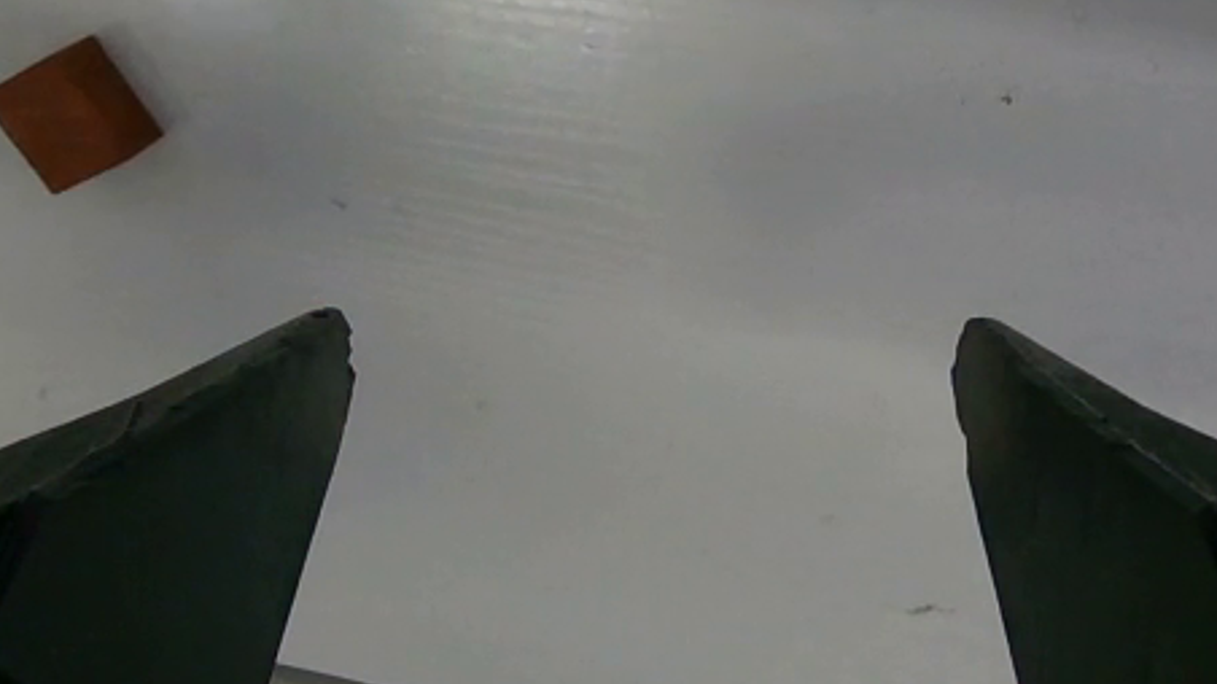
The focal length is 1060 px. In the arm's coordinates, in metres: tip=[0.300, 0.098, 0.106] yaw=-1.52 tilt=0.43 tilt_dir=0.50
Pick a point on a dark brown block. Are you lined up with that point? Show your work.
Dark brown block: pixel (68, 111)
Where the gripper would land: (753, 87)
Offset right in the picture ≈ -0.164 m
Offset up in the picture ≈ -0.011 m
Picture right, in the arm's axes = (cos(yaw), sin(yaw)) = (cos(-1.52), sin(-1.52)) = (0.051, -0.999)
Picture up, in the arm's axes = (-sin(yaw), cos(yaw)) = (0.999, 0.051)
Move = offset right * picture right + offset up * picture up = -0.164 * (0.051, -0.999) + (-0.011) * (0.999, 0.051) = (-0.019, 0.163) m
Target = tip + move = (0.300, 0.098) + (-0.019, 0.163) = (0.281, 0.261) m
Length of the move = sqrt((-0.019)^2 + 0.163^2) = 0.164 m
Lined up (within 0.02 m)? 0.164 >= 0.02, so no
